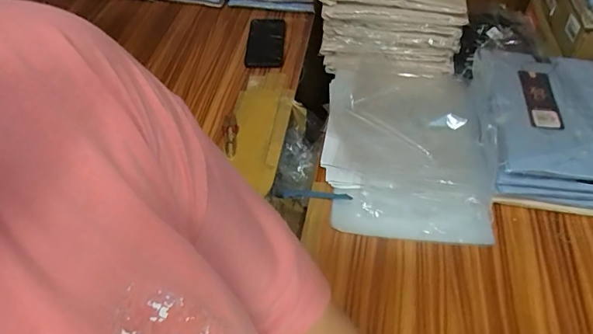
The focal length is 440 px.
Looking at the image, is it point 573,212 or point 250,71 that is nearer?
point 573,212

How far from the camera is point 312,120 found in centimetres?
85.0

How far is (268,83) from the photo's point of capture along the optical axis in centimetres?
88.5

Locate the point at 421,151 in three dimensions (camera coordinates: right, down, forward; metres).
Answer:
(0.185, -0.022, 0.644)

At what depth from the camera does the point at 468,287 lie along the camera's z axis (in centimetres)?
58.7

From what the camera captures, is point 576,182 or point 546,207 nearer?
point 576,182

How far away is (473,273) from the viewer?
0.597 metres

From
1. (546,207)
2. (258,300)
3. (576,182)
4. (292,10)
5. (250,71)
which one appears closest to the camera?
(258,300)

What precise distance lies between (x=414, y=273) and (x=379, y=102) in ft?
0.896

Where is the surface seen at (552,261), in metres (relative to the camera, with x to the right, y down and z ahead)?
(0.359, 0.133, 0.612)

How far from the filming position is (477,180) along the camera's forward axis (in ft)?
2.052

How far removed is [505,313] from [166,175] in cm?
51.8

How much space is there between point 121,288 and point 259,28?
0.957 meters

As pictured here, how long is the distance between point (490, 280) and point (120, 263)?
533 millimetres

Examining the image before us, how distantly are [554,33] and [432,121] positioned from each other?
0.367 m

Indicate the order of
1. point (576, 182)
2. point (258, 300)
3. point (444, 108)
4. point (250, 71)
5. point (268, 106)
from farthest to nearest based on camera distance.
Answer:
point (250, 71) > point (268, 106) > point (444, 108) > point (576, 182) > point (258, 300)

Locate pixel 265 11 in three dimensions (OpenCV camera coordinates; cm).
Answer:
(-7.5, -37.9, 106.0)

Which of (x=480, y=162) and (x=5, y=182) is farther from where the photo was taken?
(x=480, y=162)

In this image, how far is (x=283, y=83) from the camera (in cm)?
88.2

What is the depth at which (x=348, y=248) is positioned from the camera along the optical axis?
62.5 centimetres

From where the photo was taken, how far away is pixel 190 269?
0.769ft

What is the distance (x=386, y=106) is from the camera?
70.3 cm

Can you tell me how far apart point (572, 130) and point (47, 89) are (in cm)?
66.1
